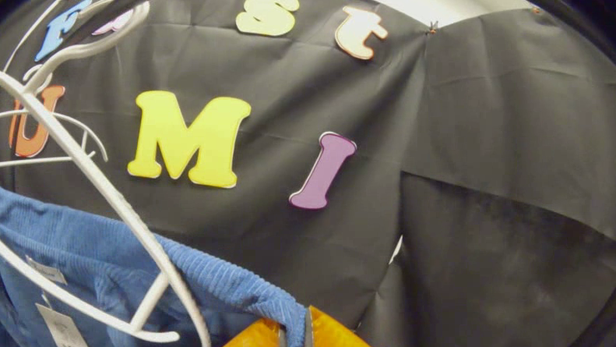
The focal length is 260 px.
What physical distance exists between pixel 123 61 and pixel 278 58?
483 millimetres

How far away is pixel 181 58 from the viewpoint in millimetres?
630

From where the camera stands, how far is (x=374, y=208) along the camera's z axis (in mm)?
825

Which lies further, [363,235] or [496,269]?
[363,235]

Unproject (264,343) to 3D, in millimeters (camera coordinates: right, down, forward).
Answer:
(-17, 78, 82)

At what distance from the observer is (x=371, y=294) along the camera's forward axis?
2.839 ft

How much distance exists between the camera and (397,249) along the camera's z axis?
33.83 inches

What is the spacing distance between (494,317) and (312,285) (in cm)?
62.1

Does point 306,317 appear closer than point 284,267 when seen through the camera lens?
Yes

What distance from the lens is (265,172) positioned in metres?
0.727

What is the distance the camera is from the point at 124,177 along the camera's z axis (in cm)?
64.6

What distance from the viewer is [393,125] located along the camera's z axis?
31.95 inches

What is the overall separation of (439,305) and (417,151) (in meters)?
0.539

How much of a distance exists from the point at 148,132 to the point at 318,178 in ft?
1.741

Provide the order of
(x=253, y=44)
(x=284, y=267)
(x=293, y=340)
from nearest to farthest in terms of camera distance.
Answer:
1. (x=293, y=340)
2. (x=253, y=44)
3. (x=284, y=267)

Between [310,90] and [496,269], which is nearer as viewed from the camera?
[496,269]

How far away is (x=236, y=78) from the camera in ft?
2.217

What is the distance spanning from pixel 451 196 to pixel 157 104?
87.9 cm

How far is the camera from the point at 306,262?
799 mm

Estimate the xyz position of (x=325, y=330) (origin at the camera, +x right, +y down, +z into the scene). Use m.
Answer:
(0.010, 0.078, 0.095)

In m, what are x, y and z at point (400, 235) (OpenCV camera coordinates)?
(0.342, 0.236, 0.866)

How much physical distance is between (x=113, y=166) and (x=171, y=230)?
1.005 ft

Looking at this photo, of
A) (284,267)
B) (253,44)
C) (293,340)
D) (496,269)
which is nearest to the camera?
(293,340)
